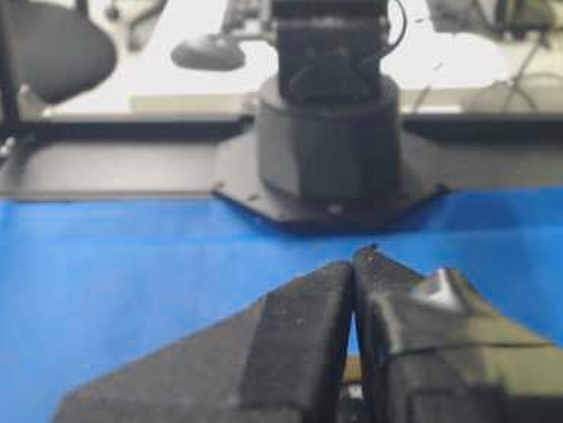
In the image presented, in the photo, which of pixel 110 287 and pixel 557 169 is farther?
pixel 557 169

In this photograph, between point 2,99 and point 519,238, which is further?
point 2,99

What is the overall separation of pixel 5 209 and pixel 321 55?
0.977 ft

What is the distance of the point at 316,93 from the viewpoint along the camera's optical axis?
2.605 ft

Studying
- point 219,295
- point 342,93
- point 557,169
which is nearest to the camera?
point 219,295

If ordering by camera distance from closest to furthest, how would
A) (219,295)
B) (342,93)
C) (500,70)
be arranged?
1. (219,295)
2. (342,93)
3. (500,70)

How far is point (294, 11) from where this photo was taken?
793 mm

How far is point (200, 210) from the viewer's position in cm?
81.6

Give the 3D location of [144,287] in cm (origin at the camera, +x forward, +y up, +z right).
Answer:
(71.6, -5.7, -10.2)

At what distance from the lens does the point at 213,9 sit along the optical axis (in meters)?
1.478

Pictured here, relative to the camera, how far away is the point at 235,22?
1.405 metres

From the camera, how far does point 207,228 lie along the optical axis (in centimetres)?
79.2

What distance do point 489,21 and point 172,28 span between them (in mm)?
453

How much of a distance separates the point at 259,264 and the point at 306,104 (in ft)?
0.467

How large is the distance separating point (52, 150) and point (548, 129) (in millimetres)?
490

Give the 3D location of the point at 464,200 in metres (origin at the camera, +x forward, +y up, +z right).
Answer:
(0.812, 0.009, 0.156)

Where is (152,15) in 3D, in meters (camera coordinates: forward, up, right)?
(3.939, 0.788, -0.517)

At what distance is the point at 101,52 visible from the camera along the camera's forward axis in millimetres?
2048

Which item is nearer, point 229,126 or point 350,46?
point 350,46

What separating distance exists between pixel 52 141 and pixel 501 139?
0.445 metres

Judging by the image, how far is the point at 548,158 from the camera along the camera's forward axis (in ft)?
2.987

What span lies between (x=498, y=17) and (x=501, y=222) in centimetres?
61.1

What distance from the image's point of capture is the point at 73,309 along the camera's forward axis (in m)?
0.692
